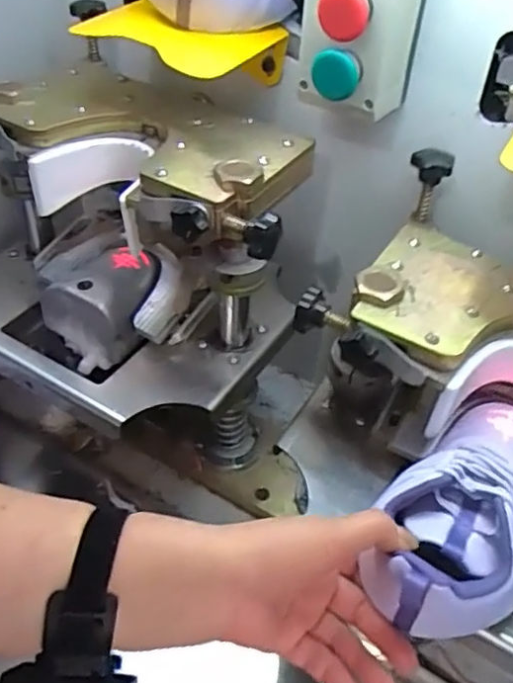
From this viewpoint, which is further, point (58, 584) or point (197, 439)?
point (197, 439)

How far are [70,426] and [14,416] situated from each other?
68 millimetres

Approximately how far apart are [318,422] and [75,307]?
0.244 meters

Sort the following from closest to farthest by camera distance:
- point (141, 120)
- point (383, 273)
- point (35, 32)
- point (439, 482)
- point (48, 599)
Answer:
point (48, 599) < point (439, 482) < point (383, 273) < point (141, 120) < point (35, 32)

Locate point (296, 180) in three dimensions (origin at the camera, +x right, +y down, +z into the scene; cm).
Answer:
(3.4, -14.0, 53.3)

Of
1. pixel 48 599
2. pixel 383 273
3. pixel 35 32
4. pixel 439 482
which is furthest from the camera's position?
pixel 35 32

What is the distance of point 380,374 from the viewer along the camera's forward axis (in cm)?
50.4

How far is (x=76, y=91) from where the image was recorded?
0.579 meters

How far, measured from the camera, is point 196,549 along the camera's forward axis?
0.358 metres

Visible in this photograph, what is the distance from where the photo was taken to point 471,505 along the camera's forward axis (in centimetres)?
41.6

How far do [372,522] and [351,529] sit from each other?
0.014m

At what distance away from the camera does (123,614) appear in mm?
352

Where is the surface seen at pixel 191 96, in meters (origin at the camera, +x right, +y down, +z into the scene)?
(-0.062, -0.236, 0.590)

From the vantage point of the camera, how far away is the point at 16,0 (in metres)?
0.584

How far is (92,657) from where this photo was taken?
0.351 m

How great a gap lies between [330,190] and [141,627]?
0.428 meters

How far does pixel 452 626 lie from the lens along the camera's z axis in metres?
0.400

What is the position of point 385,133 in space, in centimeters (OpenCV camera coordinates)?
(11.9, -19.1, 56.0)

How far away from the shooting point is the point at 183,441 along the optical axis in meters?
0.701

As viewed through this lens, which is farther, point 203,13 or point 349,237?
point 349,237

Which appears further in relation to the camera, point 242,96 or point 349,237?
point 349,237

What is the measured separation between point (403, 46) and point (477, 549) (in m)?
0.362

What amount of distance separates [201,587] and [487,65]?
427 mm
